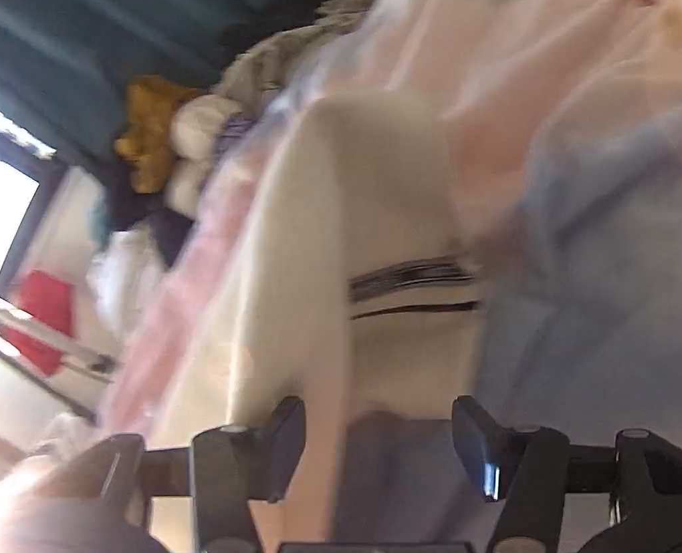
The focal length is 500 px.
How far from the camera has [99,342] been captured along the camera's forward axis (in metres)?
1.52

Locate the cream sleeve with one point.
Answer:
(368, 223)

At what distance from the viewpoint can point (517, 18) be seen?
0.29 m

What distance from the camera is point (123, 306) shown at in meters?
1.06

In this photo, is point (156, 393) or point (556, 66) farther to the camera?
point (156, 393)

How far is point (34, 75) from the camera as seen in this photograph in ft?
3.74

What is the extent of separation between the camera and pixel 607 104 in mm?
189

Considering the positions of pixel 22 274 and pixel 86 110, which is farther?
pixel 22 274

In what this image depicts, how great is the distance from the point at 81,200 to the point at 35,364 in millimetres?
533

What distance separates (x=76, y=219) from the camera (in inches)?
56.94

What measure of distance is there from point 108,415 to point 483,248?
42.5cm

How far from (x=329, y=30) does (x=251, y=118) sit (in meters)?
0.28

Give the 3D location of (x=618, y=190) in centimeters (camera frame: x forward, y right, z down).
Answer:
(18.0, 11.3, -3.7)

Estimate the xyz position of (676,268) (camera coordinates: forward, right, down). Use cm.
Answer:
(15.3, 12.3, -0.4)

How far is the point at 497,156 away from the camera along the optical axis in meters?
0.24

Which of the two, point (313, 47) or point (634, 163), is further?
point (313, 47)

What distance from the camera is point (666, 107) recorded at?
0.563ft

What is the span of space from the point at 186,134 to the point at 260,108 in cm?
16.5
